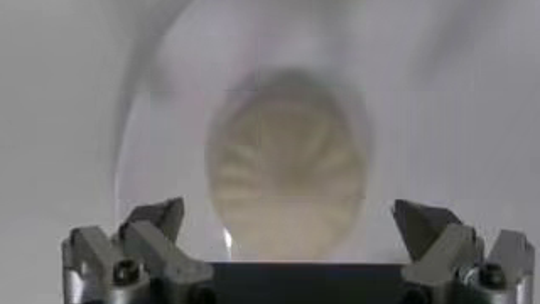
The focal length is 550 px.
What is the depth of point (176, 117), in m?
0.28
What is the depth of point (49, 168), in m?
0.29
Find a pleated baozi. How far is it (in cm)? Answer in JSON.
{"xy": [287, 162], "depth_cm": 29.2}
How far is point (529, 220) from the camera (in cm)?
30.1
